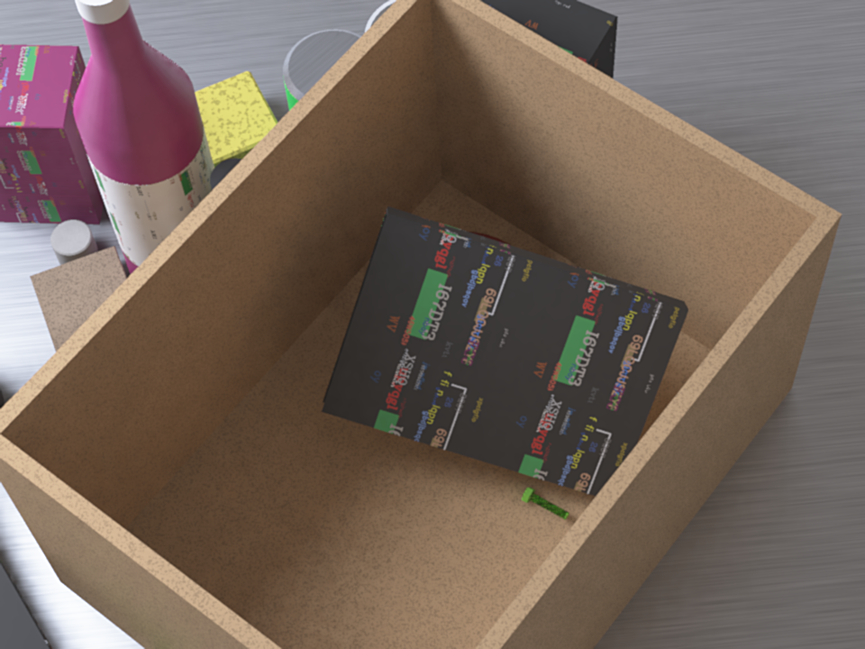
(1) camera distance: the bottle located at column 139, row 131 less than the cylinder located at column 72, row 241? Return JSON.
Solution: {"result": true}
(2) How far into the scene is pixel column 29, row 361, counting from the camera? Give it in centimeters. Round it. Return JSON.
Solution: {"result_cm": 129}
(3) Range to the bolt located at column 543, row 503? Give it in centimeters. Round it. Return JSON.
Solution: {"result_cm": 121}
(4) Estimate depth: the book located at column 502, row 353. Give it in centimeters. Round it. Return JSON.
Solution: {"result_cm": 117}
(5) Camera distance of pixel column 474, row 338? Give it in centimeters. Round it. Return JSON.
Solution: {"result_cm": 117}
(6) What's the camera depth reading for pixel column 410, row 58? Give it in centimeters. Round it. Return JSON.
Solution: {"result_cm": 119}
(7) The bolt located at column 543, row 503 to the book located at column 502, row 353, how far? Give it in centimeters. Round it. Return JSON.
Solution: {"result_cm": 11}
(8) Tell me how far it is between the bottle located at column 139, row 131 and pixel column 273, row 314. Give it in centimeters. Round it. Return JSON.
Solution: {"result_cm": 16}
